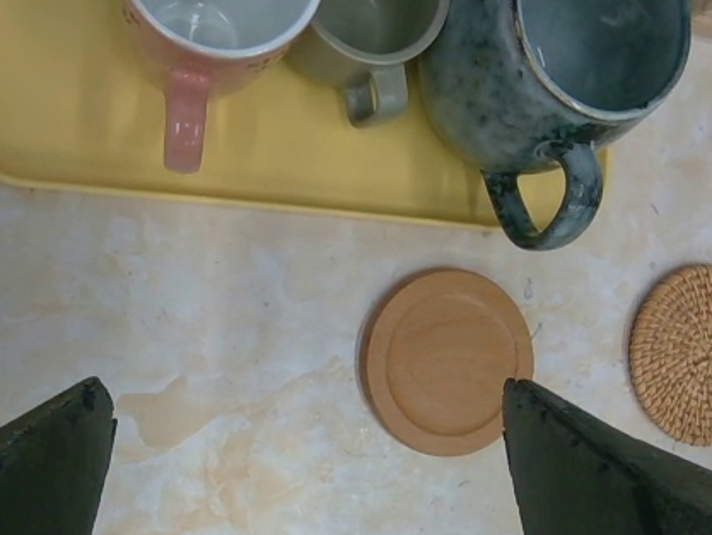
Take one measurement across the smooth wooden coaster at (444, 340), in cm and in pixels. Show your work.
True size ≈ 8.9 cm
Opposite edges: (400, 440), (489, 280)
Apparent size = √((489 − 400)² + (440 − 280)²) = 183 px
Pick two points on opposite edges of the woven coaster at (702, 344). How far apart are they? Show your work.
True size ≈ 9.8 cm
Opposite edges: (702, 265), (702, 445)
Apparent size = 445 − 265 = 180 px
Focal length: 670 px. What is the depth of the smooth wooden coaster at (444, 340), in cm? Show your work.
Depth = focal length × true size ÷ apparent size = 670 × 8.9 ÷ 183 = 32.6 cm
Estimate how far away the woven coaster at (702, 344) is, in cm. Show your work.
Depth = focal length × true size ÷ apparent size = 670 × 9.8 ÷ 180 = 36.5 cm
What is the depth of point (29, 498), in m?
0.106
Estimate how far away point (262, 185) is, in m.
0.299
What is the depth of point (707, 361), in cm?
36.3
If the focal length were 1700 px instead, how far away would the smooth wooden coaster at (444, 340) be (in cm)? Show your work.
Depth = focal length × true size ÷ apparent size = 1700 × 8.9 ÷ 183 = 82.7 cm
